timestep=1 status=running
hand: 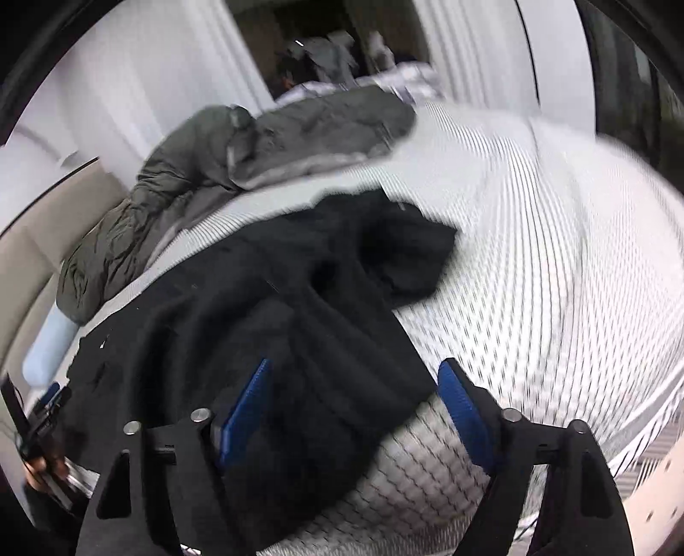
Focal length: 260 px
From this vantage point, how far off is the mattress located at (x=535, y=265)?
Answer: 8.5 inches
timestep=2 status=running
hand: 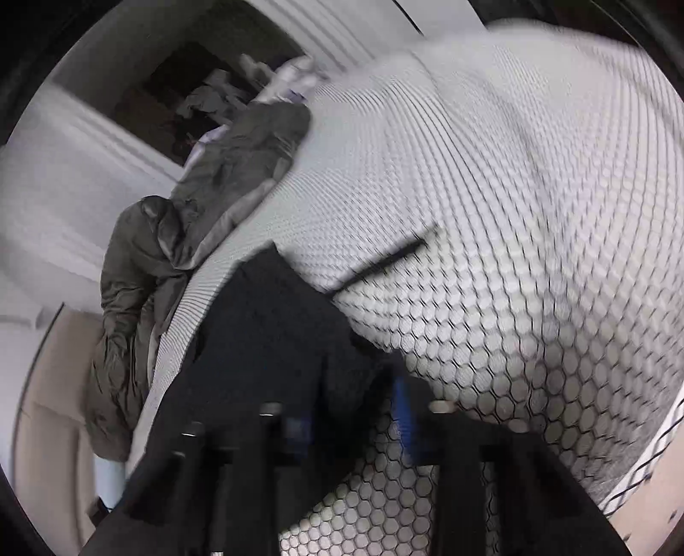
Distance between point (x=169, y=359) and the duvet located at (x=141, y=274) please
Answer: 13.7 inches
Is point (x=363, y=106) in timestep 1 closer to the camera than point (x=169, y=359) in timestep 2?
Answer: no
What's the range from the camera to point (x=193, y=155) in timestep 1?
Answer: 27.4 inches
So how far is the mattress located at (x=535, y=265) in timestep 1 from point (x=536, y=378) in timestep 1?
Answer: 4.8 inches
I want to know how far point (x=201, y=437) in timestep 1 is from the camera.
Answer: 2.3 inches
